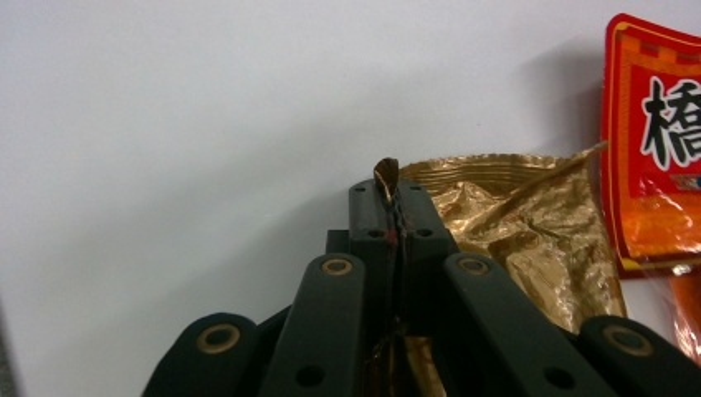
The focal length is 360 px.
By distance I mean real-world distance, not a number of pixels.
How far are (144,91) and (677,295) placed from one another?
0.198 meters

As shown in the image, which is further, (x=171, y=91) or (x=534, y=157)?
(x=171, y=91)

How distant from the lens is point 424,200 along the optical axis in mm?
91

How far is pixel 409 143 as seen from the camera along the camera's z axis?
0.434 feet

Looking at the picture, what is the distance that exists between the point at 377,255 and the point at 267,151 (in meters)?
0.071

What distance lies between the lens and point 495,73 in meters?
0.141

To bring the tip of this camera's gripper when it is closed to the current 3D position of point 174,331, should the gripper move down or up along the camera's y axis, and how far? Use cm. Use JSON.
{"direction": "down", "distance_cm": 3.5}

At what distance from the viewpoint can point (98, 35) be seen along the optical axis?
5.89 inches

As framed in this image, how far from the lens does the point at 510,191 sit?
0.329 feet

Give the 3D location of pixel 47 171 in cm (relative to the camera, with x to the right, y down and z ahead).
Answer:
(-11.2, -1.0, 13.1)

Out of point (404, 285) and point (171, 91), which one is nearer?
point (404, 285)

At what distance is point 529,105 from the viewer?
137 mm

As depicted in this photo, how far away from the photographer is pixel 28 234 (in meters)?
0.124

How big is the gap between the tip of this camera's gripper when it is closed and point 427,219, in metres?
0.032

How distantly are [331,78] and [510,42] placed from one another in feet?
0.245

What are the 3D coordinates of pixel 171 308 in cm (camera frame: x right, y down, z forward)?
(-5.8, 3.5, 11.5)

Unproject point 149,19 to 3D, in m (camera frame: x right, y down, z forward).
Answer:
(-0.086, -0.077, 0.152)

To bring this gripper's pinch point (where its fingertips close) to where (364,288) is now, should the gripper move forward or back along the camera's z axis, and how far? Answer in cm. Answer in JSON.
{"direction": "back", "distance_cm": 4.8}

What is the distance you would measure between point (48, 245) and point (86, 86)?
2.51 inches

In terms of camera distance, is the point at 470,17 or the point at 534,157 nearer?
the point at 534,157

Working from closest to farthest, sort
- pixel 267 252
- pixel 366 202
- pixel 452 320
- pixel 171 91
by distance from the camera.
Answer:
pixel 452 320, pixel 366 202, pixel 267 252, pixel 171 91

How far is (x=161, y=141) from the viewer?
0.440ft

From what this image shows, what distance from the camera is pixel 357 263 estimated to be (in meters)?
0.073

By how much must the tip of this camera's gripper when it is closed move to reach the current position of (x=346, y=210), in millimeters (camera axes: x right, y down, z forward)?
(-11, -3, 11)

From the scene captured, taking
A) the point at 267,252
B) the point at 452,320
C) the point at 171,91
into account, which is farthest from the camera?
the point at 171,91

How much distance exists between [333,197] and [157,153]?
0.068m
